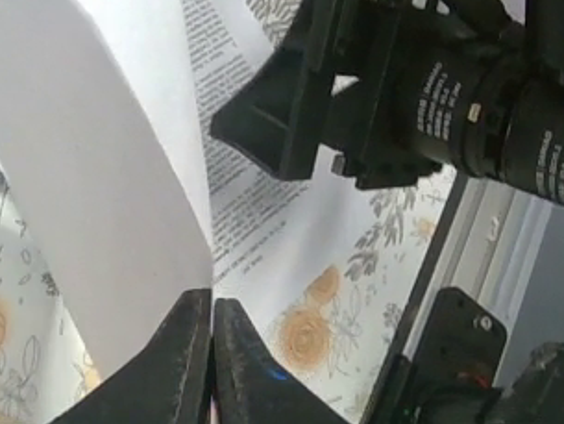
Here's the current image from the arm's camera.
camera to point (276, 247) distance pls
(in centimeters) Format: JSON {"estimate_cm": 46.7}
Please report the distance between the lens and point (433, 367). (in centimeters) Format: JSON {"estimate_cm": 51.8}
what is distance between point (383, 387) and point (433, 367)
(in centimeters) Format: JSON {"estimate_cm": 4.5}
What's the distance to point (383, 387) from the camera position (centimeters)? Format: JSON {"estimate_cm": 49.5}
distance camera point (232, 217)
(in centimeters) Format: JSON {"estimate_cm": 45.2}
Tell me which of point (52, 360) and point (463, 395) sits nearer to the lens. Format: JSON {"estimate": "point (52, 360)"}
Is it more than 20 cm from the camera to point (243, 124)? Format: JSON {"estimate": true}
Between point (232, 217) and point (276, 247), what's the distance (centimeters)? Format: JSON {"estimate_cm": 3.7}
